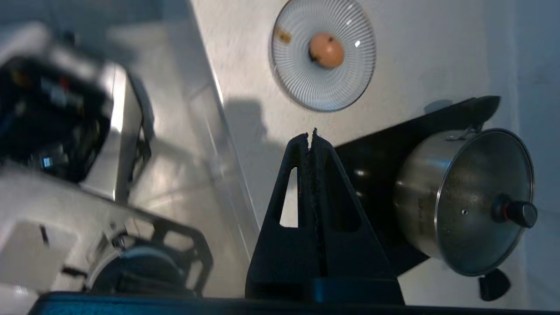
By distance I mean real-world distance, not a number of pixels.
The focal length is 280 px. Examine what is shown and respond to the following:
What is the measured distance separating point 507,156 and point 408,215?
0.641 feet

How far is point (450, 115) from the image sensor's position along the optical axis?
0.562 meters

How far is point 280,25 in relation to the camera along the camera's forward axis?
1.318ft

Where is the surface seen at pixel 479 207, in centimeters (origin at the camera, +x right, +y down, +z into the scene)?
(33.9, 8.3, 47.9)

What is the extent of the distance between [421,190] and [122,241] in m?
0.427

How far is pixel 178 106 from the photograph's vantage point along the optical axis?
1130 millimetres

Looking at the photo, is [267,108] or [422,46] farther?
[422,46]

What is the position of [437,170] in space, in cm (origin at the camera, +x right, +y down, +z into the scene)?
(24.1, 1.9, 43.3)

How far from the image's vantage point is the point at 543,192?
0.637 m

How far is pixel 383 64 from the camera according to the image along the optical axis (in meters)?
0.496

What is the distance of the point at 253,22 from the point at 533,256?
2.839 feet

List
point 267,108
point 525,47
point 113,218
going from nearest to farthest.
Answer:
point 113,218
point 267,108
point 525,47

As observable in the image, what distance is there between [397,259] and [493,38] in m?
0.507

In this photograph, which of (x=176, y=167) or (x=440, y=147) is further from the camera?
(x=176, y=167)

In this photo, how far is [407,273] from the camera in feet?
1.882

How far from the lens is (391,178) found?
1.702 ft

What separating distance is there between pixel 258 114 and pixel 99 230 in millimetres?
251

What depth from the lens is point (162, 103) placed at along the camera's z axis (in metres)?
1.123

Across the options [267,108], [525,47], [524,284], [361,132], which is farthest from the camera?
[524,284]

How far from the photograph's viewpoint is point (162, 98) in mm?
1120

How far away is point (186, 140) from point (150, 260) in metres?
0.956

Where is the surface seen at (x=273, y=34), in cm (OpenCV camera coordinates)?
(-1.4, -18.0, 40.4)

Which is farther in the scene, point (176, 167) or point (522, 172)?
point (176, 167)
